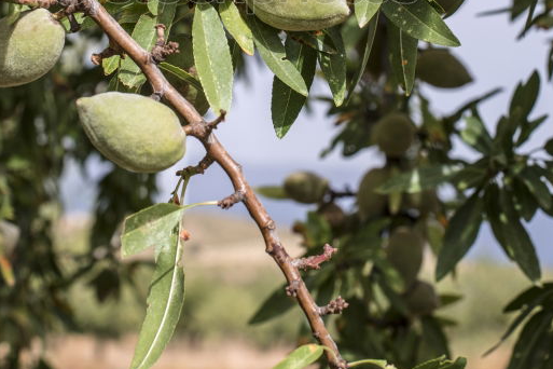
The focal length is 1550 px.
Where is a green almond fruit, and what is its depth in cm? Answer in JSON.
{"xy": [133, 131], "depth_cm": 48.9}
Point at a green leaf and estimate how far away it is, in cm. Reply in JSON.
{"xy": [161, 305], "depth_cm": 49.5}
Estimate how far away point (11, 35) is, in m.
0.513
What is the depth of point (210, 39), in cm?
52.3
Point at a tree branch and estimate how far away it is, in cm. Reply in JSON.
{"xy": [156, 84], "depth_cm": 50.6}
